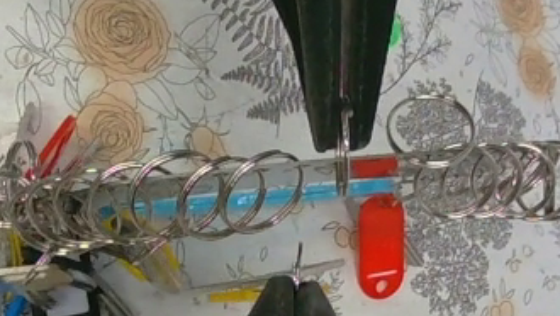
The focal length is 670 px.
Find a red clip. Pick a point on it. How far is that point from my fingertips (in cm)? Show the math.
Where the fingertips would meet: at (294, 298), depth ≈ 14.9 cm
Red clip: at (380, 267), depth ≈ 29.2 cm
Forward = object depth - fingertip depth = 29.2 - 14.9 = 14.3 cm
Right of the fingertips ≈ 3.7 cm
Down from the fingertips ≈ 0.4 cm
Total distance = sqrt(forward^2 + right^2 + down^2) = sqrt(14.3^2 + 3.7^2 + 0.4^2) = 14.8 cm
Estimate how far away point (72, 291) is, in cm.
21.9
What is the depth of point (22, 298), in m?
0.22
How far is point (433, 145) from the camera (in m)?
0.33
